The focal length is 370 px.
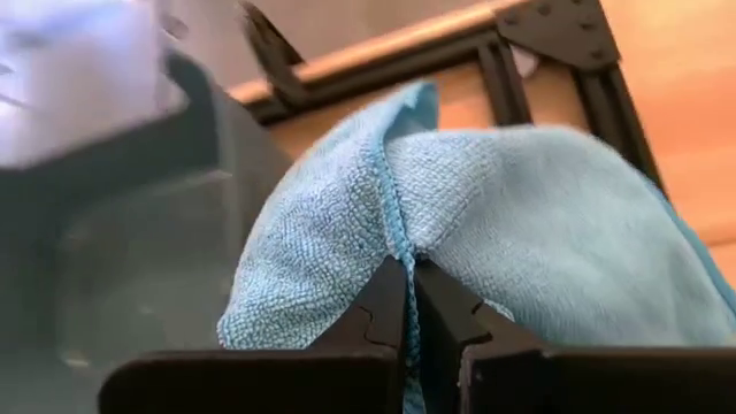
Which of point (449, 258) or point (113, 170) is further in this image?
point (113, 170)

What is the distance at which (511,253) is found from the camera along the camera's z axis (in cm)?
10.9

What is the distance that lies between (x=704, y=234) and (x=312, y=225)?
222mm

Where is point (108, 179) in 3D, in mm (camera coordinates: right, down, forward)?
(-218, -23, 303)

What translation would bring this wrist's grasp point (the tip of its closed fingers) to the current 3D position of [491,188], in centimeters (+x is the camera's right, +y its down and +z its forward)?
(2.5, -2.5, 0.5)

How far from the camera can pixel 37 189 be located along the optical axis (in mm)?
292

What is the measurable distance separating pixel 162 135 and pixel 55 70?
26.1 centimetres

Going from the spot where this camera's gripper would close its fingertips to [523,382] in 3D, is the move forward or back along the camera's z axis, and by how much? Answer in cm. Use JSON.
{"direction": "back", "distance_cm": 6.9}

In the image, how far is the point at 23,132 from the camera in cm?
39.4

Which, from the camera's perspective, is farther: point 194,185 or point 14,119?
point 14,119

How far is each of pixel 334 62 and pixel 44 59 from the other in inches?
14.27

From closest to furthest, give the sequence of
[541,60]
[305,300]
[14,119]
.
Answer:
[305,300] → [541,60] → [14,119]

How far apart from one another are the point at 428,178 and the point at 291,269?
46 millimetres

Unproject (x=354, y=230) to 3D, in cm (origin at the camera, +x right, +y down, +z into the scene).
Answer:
(-0.6, 0.6, 10.3)

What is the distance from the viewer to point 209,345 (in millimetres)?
287

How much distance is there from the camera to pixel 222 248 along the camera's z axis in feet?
0.974

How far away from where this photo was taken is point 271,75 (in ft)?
0.903

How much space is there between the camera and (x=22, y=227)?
30.0cm

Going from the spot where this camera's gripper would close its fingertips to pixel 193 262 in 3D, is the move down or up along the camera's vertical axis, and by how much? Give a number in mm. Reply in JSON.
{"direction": "down", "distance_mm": 26}

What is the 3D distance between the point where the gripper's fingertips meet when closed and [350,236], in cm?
2.1

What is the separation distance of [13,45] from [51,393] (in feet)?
1.291

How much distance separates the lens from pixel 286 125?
0.992ft

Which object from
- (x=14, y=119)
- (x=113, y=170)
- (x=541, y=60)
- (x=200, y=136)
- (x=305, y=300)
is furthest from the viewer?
(x=14, y=119)

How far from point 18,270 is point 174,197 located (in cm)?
13.3

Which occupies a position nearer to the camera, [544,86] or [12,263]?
[544,86]

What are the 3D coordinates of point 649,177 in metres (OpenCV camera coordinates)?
(0.154, -0.017, 0.208)

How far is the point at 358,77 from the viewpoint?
0.918 ft
